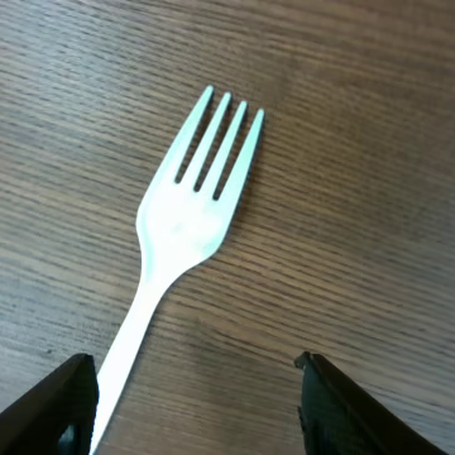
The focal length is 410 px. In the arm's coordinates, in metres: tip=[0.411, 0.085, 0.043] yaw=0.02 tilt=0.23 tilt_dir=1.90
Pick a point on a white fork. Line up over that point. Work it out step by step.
White fork: pixel (182, 219)
Where the gripper would land: (210, 287)
Offset right in the image ~ -0.009 m
Offset up in the image ~ 0.027 m
Image right, in the arm's axes = (cos(yaw), sin(yaw)) = (cos(0.02), sin(0.02)) = (1.000, 0.020)
Image up, in the arm's axes = (-sin(yaw), cos(yaw)) = (-0.020, 1.000)
Move = offset right * image right + offset up * image up = -0.009 * (1.000, 0.020) + 0.027 * (-0.020, 1.000) = (-0.010, 0.027) m
Target = tip + move = (0.411, 0.085) + (-0.010, 0.027) = (0.401, 0.112) m
Distance to move = sqrt((-0.010)**2 + 0.027**2) = 0.029 m
Already lined up (within 0.02 m)? 0.029 >= 0.02, so no
